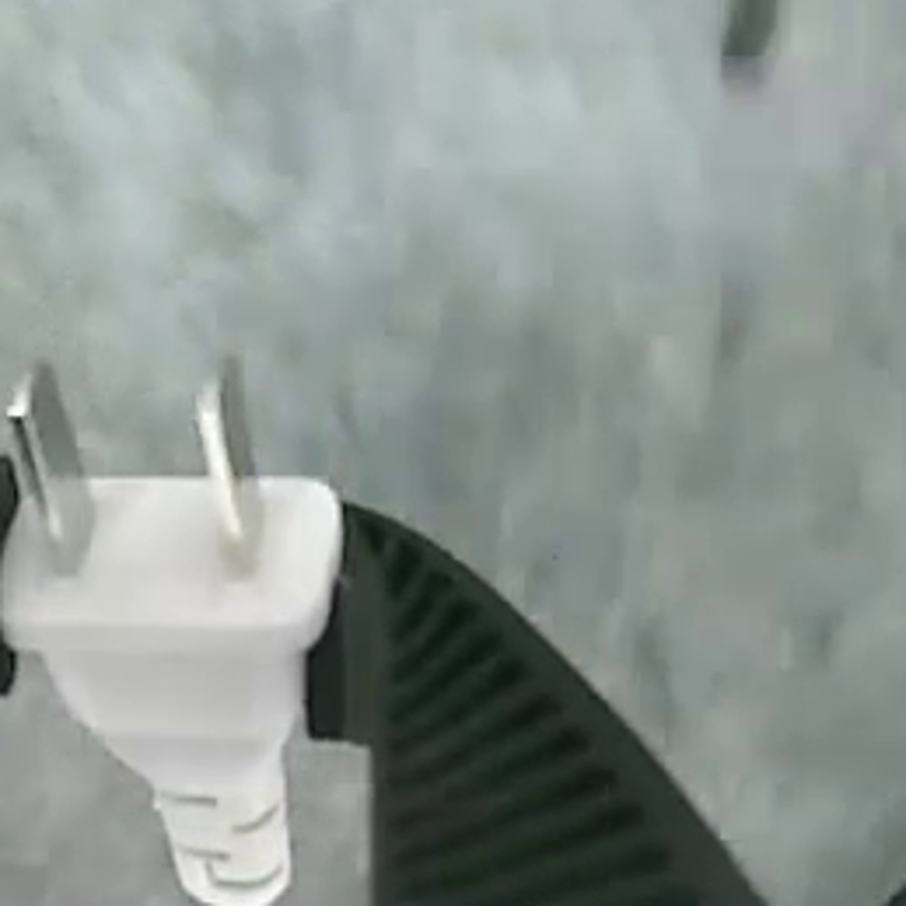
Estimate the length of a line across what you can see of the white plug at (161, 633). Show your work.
Actual span ≈ 2.3 cm
Edge pixels: (5, 626), (313, 640)
Span in the image = √((313 - 5)² + (640 - 626)²) = 308 px
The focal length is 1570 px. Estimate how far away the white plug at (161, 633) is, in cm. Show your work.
Depth = focal length · actual span / span in the image = 1570 · 2.3 / 308 = 11.7 cm
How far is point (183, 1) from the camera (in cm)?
14.4
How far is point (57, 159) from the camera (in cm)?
15.0
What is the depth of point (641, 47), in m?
0.147
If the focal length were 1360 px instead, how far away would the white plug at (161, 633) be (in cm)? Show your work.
Depth = focal length · actual span / span in the image = 1360 · 2.3 / 308 = 10.2 cm
